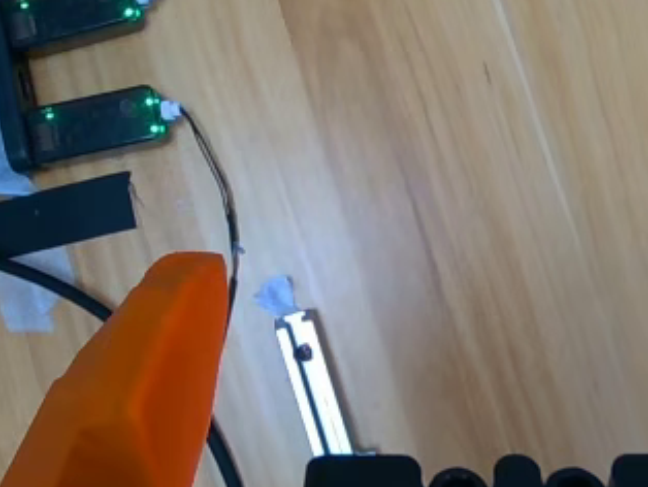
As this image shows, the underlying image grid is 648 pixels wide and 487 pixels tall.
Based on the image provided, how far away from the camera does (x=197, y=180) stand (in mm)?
350

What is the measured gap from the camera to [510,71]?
1.111ft

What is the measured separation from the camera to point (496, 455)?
12.91 inches

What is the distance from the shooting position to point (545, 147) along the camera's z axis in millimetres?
334

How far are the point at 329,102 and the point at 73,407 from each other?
259 millimetres

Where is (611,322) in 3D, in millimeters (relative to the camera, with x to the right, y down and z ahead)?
(120, 33, 326)

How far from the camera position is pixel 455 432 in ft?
1.08

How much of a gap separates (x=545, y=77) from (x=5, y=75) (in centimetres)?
22.3

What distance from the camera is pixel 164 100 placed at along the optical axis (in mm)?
354

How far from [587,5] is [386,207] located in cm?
12.3

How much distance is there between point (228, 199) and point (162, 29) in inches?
3.12

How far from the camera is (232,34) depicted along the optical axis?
0.35 meters

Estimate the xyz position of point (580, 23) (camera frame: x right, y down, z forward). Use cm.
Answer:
(11.1, -9.5, 33.6)

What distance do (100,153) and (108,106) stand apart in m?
0.02

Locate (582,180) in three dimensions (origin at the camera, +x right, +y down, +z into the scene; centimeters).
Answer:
(11.0, -2.7, 33.2)

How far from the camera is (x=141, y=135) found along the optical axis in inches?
13.47

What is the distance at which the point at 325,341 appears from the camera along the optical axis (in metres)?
0.34

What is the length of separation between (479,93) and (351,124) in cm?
5.6
